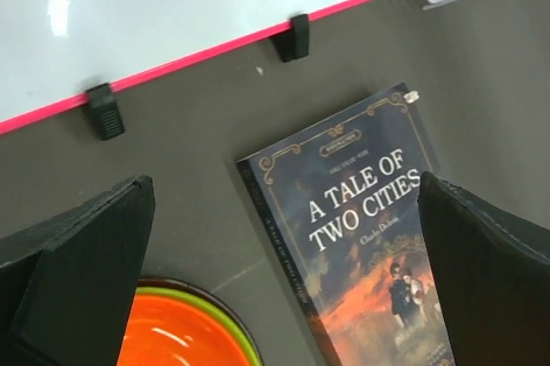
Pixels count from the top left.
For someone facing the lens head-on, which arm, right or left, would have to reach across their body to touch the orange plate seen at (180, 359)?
left
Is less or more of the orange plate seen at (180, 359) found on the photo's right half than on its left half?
less
